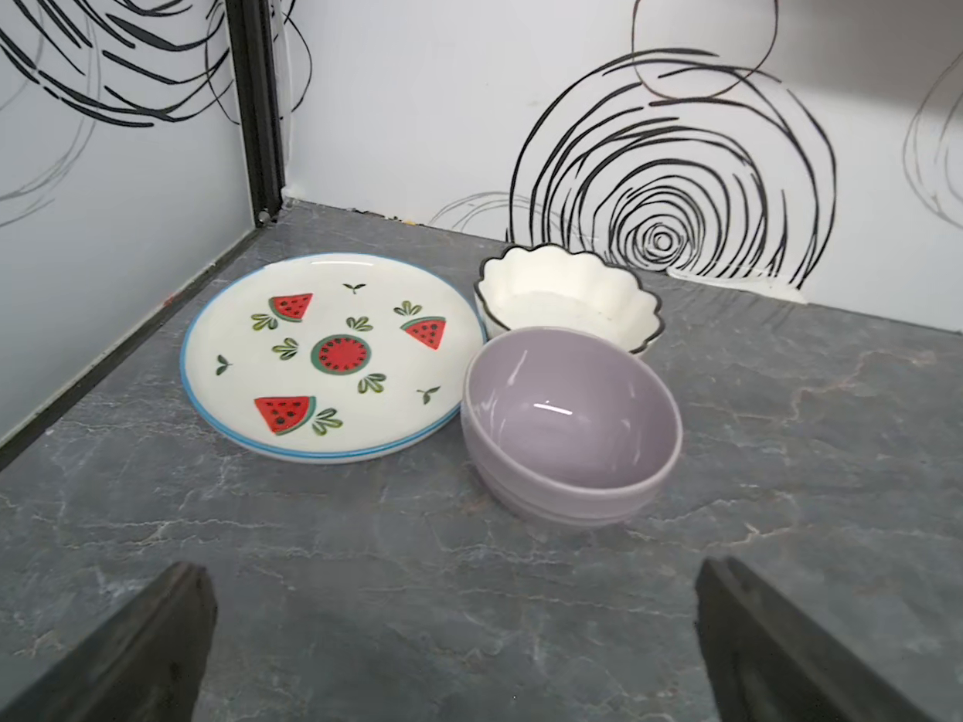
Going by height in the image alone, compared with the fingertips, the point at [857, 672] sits lower.
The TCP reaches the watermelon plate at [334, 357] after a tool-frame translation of 8.2 cm left, 11.7 cm down and 24.2 cm forward.
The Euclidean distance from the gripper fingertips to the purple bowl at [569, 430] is 22.8 cm.
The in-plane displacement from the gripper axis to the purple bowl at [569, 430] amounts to 7.1 cm right and 12.3 cm down.
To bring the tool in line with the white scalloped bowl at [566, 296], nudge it right.
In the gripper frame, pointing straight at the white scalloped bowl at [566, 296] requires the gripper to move down.
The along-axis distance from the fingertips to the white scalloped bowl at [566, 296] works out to 33.5 cm.
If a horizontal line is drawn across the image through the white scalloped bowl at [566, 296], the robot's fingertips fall below it.
